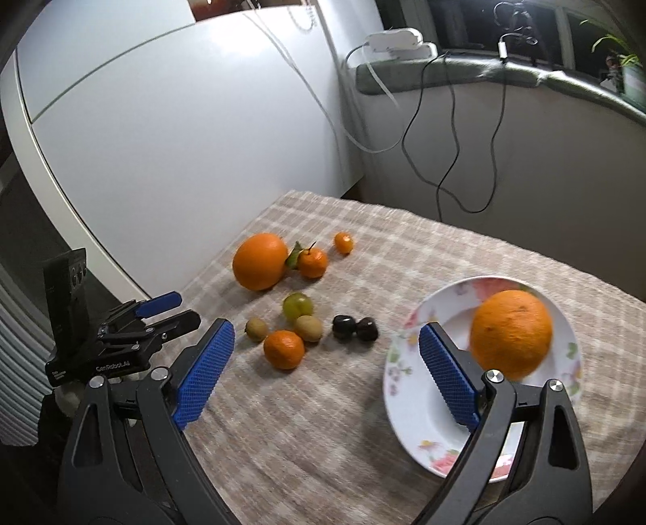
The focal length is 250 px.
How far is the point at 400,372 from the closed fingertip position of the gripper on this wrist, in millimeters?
92

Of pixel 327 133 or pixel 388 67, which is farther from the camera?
pixel 327 133

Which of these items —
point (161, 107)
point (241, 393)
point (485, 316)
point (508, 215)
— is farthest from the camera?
point (508, 215)

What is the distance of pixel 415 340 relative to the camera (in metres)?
0.190

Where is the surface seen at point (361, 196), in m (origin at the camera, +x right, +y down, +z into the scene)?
(0.115, -0.186, 0.771)

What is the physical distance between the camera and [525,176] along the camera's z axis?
15.04 inches

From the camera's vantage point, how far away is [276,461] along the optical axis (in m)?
0.160

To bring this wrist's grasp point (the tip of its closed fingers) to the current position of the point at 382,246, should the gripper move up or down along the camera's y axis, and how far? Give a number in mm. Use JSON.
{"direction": "up", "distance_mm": 48}

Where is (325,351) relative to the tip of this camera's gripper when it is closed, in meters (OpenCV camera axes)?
(-0.001, 0.059, 0.105)

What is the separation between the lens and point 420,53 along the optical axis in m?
0.378

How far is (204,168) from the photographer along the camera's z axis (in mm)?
370

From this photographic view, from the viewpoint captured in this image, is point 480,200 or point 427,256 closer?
point 427,256

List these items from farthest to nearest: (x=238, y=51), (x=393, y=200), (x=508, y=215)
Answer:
(x=393, y=200) > (x=508, y=215) > (x=238, y=51)

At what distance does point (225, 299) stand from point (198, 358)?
0.262 m

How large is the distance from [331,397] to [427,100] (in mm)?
540

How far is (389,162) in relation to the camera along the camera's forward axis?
1.990 ft

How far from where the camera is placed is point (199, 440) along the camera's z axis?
7.19 inches

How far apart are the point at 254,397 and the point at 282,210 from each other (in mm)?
320

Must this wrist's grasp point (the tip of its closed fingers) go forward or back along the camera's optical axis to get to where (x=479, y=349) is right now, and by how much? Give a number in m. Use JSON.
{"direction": "forward", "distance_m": 0.019}

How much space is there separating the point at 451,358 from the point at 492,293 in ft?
0.501

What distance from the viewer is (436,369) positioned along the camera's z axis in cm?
8.9

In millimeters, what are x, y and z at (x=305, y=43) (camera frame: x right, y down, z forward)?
(-43, -476, 409)

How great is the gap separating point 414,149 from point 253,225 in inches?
15.76

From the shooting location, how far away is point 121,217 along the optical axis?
0.929ft

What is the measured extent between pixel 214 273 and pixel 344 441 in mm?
312

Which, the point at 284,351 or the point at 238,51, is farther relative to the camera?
the point at 238,51

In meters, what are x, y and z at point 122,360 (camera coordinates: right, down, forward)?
(-0.151, 0.079, 0.127)
